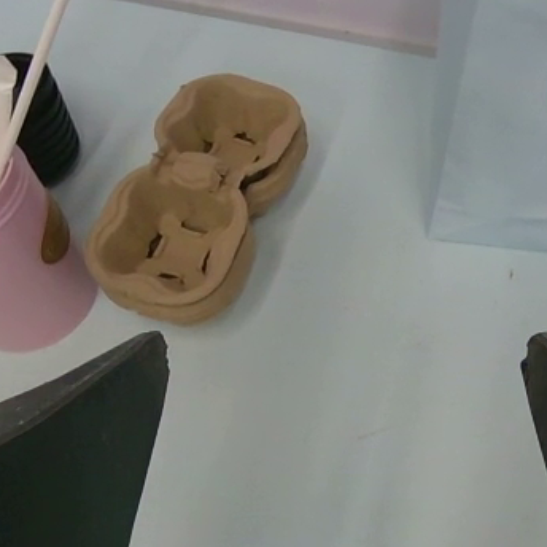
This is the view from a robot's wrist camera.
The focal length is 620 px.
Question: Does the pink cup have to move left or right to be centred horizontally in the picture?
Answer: right

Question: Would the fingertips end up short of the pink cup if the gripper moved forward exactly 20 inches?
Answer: nope

